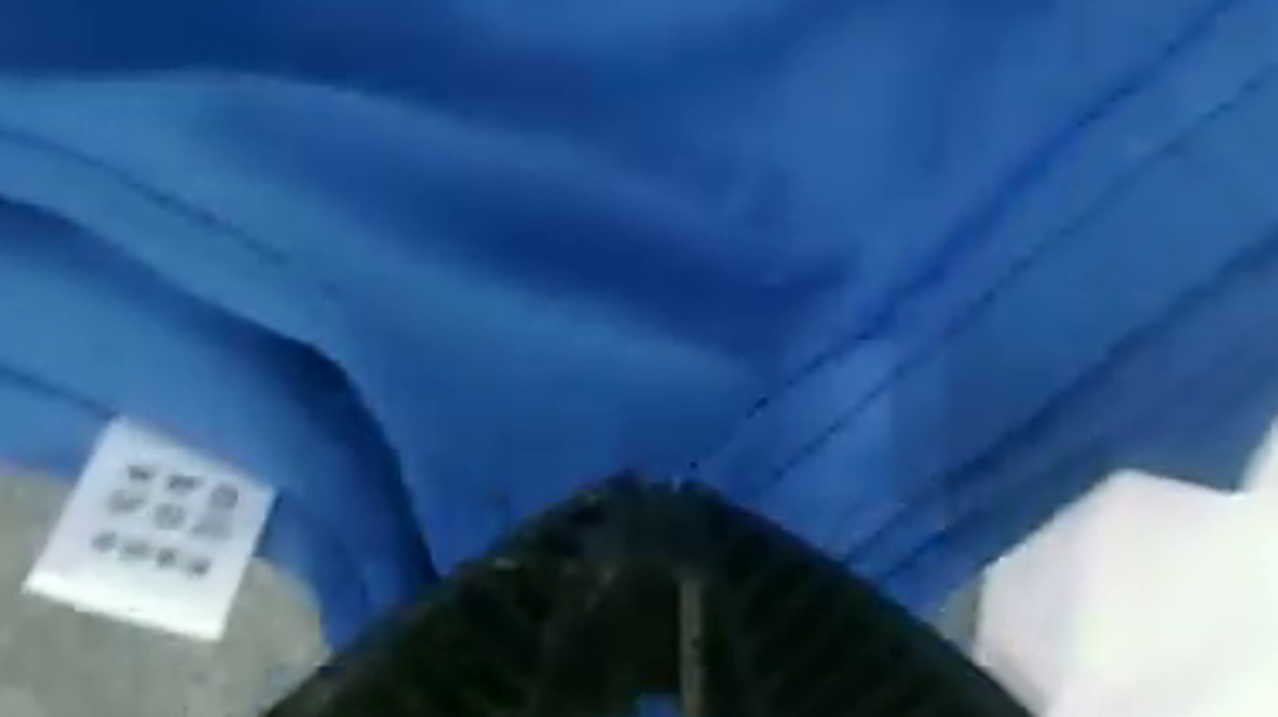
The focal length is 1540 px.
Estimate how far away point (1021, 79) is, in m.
0.16
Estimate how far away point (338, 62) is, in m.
0.17
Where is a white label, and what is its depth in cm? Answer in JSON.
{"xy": [151, 545], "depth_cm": 19.1}
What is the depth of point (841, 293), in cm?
16.7
